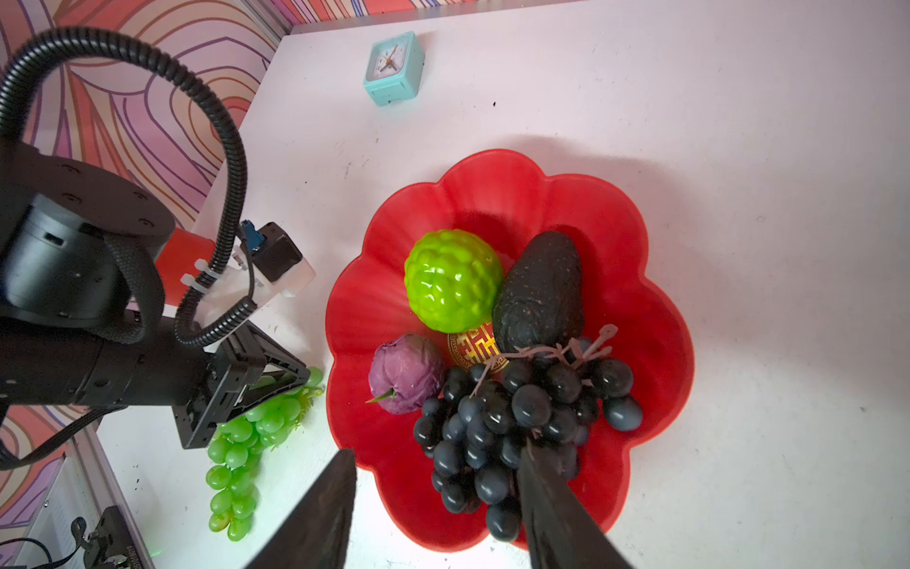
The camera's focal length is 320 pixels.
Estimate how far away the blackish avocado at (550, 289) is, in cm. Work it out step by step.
Real size ≈ 5.3 cm
Edges: (500, 293), (580, 288)
Size in the image = sqrt((580 - 500)^2 + (293 - 288)^2) = 80 px
Distance = focal length * real size / size in the image = 320 * 5.3 / 80 = 21.2 cm
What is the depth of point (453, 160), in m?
0.334
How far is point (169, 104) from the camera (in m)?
0.521
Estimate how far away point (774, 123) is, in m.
0.221
